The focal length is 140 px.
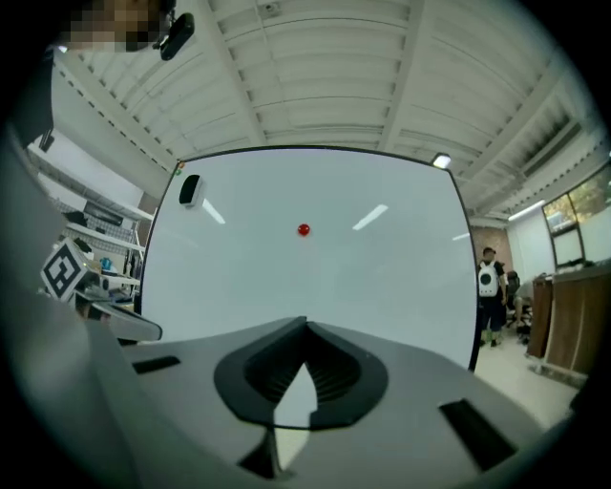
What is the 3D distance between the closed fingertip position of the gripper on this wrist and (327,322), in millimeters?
249

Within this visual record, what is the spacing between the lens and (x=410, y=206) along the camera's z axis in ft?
1.258

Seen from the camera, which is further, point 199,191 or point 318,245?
point 199,191

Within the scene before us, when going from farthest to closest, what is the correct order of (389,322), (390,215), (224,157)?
(224,157) → (390,215) → (389,322)

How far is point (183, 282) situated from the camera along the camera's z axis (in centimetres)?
33.9

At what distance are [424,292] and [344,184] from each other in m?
0.384

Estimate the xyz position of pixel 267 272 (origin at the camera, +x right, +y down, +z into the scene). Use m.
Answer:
(-0.091, 0.073, 0.342)

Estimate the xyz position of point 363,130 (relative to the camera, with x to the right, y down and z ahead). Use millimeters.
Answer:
(684, -1327, 1377)

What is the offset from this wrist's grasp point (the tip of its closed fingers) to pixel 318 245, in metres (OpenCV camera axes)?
(0.040, -0.046, 0.251)

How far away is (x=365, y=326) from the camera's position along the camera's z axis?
0.303 meters

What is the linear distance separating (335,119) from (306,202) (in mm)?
1578

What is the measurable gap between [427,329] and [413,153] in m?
2.263

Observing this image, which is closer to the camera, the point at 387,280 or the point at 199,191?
the point at 387,280

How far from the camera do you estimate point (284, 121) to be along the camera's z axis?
1.342 meters

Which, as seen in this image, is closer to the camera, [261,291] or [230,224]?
[261,291]

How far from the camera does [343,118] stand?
1.270 metres

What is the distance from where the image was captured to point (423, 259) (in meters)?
0.339

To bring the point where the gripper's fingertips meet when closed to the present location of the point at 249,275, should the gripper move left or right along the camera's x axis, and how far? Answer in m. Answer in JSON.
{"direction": "left", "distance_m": 0.131}

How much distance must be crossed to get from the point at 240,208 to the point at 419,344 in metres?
0.633

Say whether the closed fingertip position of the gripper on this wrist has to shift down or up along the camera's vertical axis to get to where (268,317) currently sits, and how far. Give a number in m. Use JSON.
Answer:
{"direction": "down", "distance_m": 0.124}

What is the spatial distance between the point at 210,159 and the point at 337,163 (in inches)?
18.93

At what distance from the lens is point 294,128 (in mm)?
1430

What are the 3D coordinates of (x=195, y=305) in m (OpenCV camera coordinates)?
(-0.303, 0.172, 0.323)

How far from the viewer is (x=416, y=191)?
399mm

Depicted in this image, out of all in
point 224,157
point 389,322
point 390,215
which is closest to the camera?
point 389,322

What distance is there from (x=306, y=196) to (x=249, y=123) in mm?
1512

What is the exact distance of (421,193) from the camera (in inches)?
15.63
